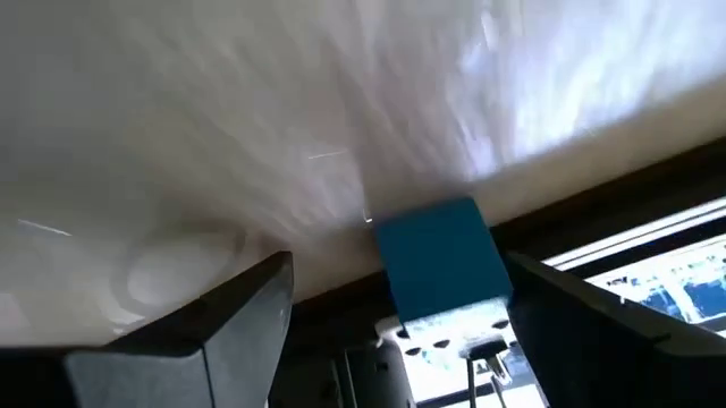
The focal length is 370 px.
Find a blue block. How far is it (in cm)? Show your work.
Location: (445, 266)
Opposite edges: (388, 275), (493, 245)
Apparent size = √((493 - 388)² + (275 - 245)²) = 109 px
Physical size ≈ 2.9 cm
Distance = focal length · physical size / apparent size = 370 · 2.9 / 109 = 9.8 cm
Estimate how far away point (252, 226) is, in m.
0.090
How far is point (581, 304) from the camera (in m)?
0.072
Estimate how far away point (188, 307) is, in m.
0.068
